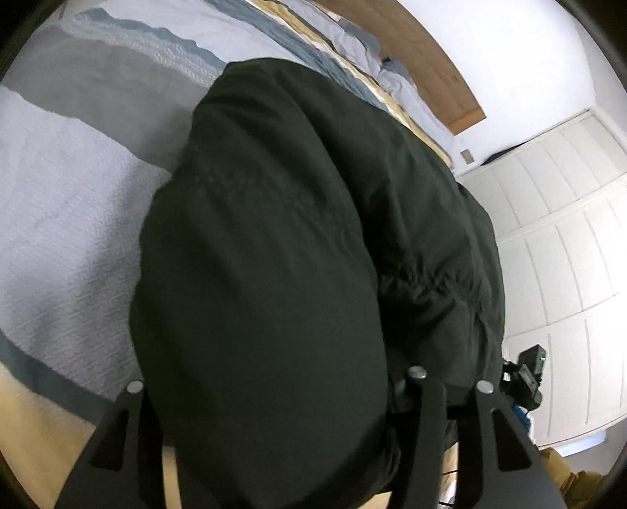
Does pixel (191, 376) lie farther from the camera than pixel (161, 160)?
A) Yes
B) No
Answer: B
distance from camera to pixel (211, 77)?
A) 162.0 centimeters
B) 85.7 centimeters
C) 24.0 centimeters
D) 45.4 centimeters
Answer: C
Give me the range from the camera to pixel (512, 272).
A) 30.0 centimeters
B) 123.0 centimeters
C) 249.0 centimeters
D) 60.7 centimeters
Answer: B
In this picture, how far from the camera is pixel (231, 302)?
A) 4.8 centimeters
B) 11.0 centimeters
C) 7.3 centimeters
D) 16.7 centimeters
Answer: C
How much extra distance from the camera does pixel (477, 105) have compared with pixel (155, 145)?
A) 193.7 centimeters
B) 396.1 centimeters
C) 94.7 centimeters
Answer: C
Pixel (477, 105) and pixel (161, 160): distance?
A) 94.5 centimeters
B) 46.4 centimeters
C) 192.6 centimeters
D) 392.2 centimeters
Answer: C
